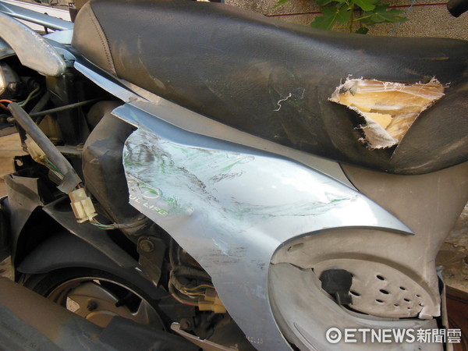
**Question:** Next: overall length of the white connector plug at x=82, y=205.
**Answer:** 44 mm

